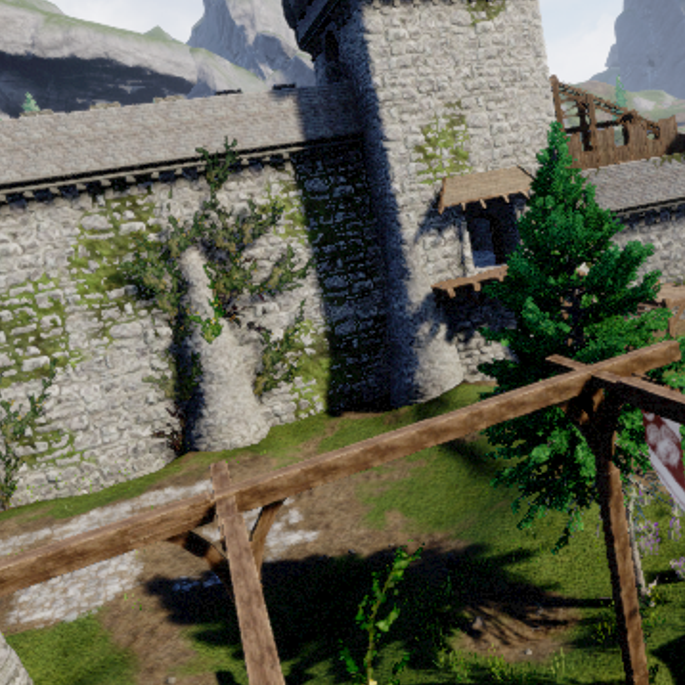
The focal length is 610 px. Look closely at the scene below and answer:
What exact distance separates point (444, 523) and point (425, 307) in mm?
11368

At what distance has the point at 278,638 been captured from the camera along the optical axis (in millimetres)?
17880

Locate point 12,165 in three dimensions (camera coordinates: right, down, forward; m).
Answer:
(-13.52, -7.55, 26.73)

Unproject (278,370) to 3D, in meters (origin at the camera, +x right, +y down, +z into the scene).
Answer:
(-3.00, 1.15, 31.39)

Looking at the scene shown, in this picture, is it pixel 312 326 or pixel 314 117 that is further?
pixel 312 326

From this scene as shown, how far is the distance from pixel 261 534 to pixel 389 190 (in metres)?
22.2

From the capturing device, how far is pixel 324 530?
73.2 feet

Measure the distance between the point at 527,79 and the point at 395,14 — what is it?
24.8 feet

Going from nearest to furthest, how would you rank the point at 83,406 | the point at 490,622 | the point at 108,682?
1. the point at 490,622
2. the point at 108,682
3. the point at 83,406

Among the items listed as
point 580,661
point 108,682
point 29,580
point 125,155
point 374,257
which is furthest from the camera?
point 374,257

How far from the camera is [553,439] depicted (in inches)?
500

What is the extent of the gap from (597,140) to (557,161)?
24.1 m

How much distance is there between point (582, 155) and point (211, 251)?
836 inches

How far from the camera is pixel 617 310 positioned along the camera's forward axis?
12563 mm

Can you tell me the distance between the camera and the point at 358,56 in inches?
1091

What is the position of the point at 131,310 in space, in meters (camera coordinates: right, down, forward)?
(-9.44, -1.68, 29.45)

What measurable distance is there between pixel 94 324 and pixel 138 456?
255 inches

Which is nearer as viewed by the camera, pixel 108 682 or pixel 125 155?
pixel 108 682

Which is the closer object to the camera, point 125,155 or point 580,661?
point 580,661

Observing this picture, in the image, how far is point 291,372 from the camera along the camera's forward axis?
1247 inches

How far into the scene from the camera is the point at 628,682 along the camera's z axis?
11505mm

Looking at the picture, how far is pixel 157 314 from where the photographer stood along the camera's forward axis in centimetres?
2975

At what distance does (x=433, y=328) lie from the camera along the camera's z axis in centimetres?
2961
